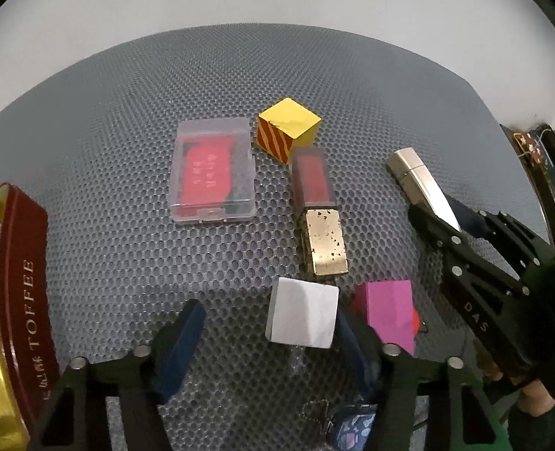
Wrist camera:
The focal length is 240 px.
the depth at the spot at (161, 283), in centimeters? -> Its depth is about 13.2 cm.
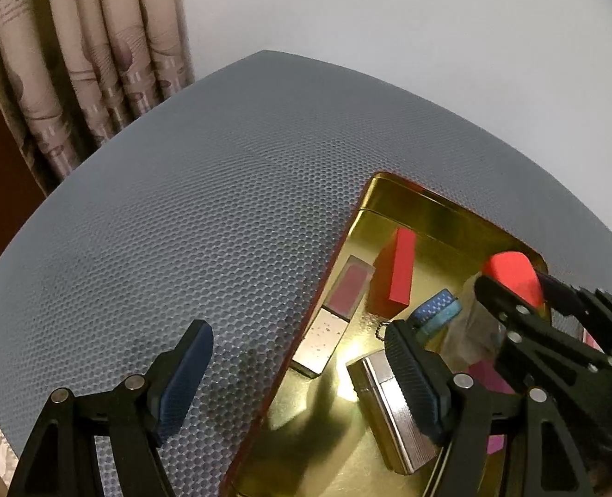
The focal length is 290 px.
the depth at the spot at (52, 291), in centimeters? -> Its depth is about 19.0 cm.
